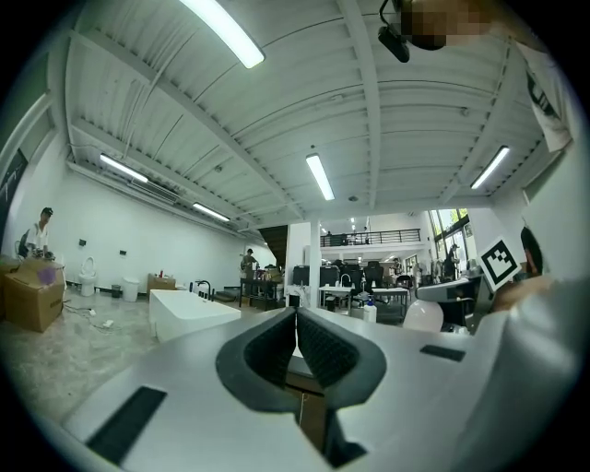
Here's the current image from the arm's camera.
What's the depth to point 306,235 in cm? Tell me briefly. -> Estimated at 585cm.
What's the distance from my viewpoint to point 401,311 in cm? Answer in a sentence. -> I'd say 262cm.
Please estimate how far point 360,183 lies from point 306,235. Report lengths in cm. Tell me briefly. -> Close to 340cm.
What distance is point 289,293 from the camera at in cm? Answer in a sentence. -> Its depth is about 339cm.
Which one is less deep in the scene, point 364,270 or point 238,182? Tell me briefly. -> Should be point 238,182.
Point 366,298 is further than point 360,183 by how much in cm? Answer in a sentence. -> Depth difference is 85cm.
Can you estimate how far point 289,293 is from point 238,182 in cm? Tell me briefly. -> Around 297cm.
